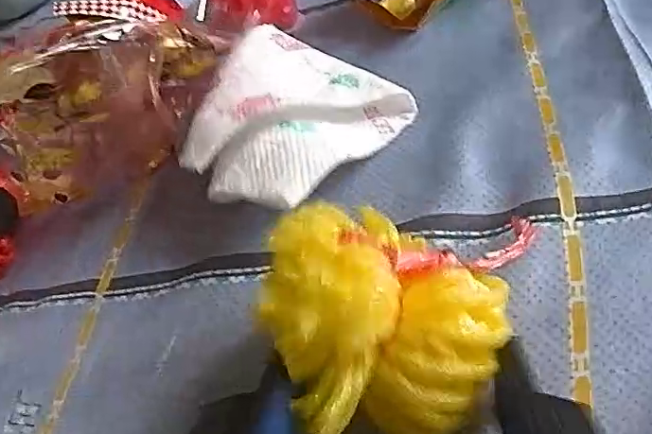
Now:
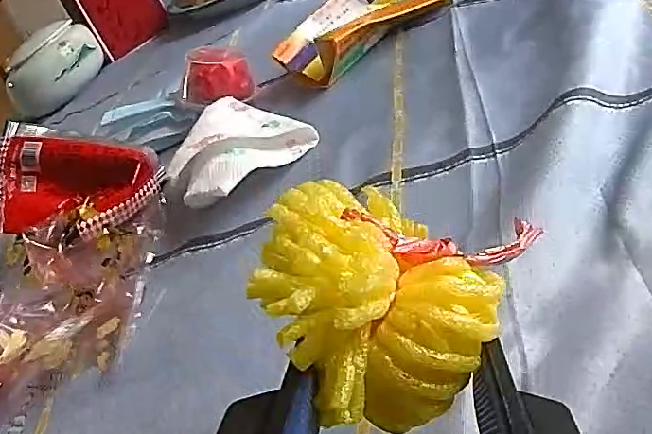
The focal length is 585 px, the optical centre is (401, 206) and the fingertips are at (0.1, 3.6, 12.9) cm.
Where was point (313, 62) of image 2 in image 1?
out of view
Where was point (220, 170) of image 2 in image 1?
[277, 159]
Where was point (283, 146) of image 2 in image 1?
[363, 118]
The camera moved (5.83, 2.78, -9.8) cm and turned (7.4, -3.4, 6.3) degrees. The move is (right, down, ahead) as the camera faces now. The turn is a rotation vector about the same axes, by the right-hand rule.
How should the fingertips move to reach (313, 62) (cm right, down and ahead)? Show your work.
Same point in image 1: out of view, so can't triangulate
Estimated depth ~ 35.7 cm
Right of the camera ~ -5.5 cm
Down from the camera ~ -9.0 cm
From the fingertips = (right, down, depth) - fingertips = (-5.5, -9.0, 35.7) - (0.1, 3.6, 12.9) = (-5.6, -12.6, 22.8) cm
Is that point where the fingertips would close? no
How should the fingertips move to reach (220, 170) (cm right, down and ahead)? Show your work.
Same point in image 1: (277, 159)
Lens distortion: small
With the camera's turn undone = (277, 159) rotated by (-7.4, 3.4, -6.3) degrees = (313, 246)
Parallax in x = 313 - 220 = 93 px
Pixels from centre = 313 - 401 = -88 px
Depth = (focal length * move right - pixels from centre * move ahead) / parallax = (585 * 5.83 - (-88) * (-9.8)) / 93 = (3410.55 - 862.4) / 93 = 2548.15 / 93 = 27.4 cm
Right of the camera ~ -8.8 cm
Down from the camera ~ -1.7 cm
From the fingertips = (right, down, depth) - fingertips = (-8.8, -1.7, 27.4) - (0.1, 3.6, 12.9) = (-8.9, -5.3, 14.5) cm
Is that point where the fingertips would close? no
